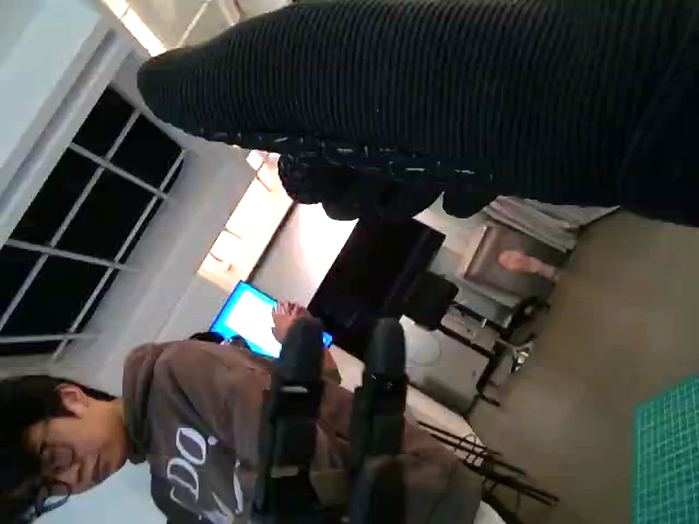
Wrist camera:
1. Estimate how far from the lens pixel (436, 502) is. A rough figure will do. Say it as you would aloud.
sixty-seven centimetres
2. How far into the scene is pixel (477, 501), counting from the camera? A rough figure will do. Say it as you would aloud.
sixty-seven centimetres
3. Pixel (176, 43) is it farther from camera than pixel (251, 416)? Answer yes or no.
yes
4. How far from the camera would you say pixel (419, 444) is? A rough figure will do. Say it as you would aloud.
seventy-four centimetres
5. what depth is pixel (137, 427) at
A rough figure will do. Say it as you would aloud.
seventy-four centimetres
